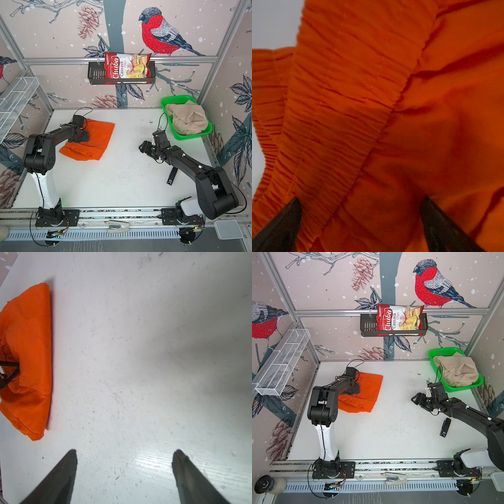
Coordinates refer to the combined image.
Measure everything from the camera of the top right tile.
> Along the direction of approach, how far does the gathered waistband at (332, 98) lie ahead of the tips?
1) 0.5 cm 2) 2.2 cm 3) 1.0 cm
2)
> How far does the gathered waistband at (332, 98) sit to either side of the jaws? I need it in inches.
left 0.6 in
